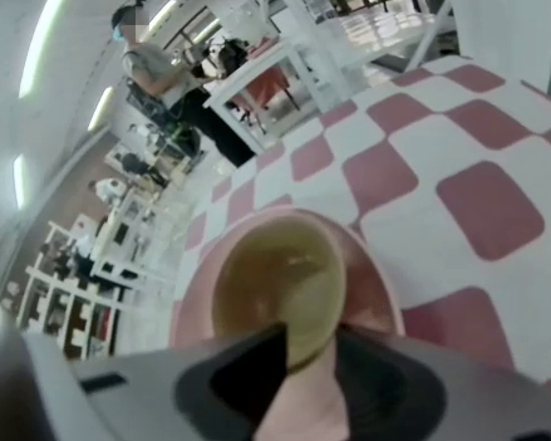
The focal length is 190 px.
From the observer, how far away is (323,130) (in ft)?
0.896

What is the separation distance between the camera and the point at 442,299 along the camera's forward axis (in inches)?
3.45

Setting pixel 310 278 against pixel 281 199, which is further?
pixel 281 199

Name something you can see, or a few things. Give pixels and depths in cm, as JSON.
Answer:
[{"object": "plate", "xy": [374, 295], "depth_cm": 10.0}, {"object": "bowl", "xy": [278, 283], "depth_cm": 16.7}]

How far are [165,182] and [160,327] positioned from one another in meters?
3.198

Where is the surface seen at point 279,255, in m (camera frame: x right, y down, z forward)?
(0.003, 0.031, 0.165)

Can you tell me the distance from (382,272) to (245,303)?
11.9cm

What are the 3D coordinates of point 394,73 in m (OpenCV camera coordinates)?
(0.838, -1.134, 1.031)

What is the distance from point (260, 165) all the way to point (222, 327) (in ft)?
0.893

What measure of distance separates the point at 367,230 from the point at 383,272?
0.062 metres

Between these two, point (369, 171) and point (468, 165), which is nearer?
point (468, 165)

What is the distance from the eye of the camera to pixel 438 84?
16.8 centimetres

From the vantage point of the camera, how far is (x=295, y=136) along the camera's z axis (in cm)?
31.3

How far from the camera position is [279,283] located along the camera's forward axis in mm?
167

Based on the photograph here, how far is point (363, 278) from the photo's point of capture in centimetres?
10.9

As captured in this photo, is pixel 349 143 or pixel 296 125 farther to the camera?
pixel 296 125

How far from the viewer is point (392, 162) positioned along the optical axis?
0.544 feet

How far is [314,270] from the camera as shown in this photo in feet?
0.508
